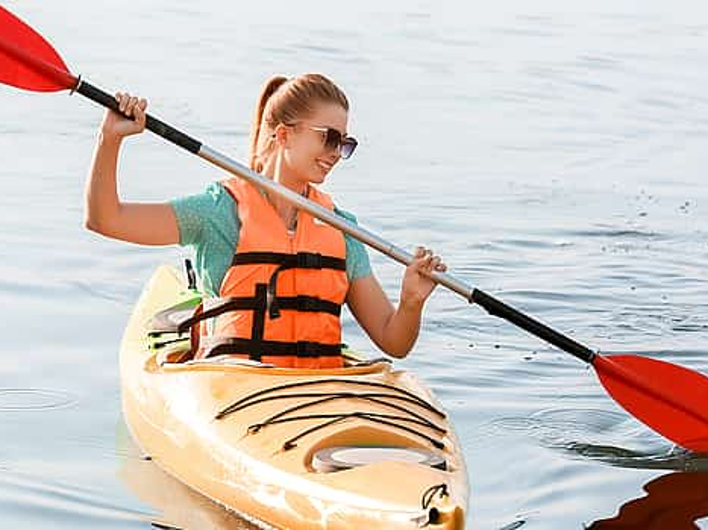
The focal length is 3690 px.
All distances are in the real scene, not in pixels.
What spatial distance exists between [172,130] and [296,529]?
138 cm

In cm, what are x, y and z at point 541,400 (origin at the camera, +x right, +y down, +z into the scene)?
(58, 42, 1142)

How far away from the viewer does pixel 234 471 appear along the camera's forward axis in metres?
8.39

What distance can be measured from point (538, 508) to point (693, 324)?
450cm

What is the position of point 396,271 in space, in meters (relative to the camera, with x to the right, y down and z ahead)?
(0.17, 0.03, 14.90)

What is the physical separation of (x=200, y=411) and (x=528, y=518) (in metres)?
0.86

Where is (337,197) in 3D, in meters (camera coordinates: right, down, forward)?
(-0.08, -0.32, 17.67)

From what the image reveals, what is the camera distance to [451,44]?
93.4ft

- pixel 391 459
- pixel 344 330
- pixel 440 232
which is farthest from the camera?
pixel 440 232

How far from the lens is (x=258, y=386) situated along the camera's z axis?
28.4 feet

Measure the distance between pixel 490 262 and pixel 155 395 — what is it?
612cm

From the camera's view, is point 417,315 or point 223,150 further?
point 223,150

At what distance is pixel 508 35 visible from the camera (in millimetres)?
30033

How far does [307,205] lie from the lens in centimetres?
902

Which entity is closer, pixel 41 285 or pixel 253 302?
pixel 253 302

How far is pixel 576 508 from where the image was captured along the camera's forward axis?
9.25m

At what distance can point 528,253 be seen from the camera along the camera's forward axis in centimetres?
1567

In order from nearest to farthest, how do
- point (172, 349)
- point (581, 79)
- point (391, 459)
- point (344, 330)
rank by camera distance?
1. point (391, 459)
2. point (172, 349)
3. point (344, 330)
4. point (581, 79)

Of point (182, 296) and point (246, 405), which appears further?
point (182, 296)

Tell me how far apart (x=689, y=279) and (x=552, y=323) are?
1.65 metres

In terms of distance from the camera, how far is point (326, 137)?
9.11m

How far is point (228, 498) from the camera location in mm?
8504

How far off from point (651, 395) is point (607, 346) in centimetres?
271
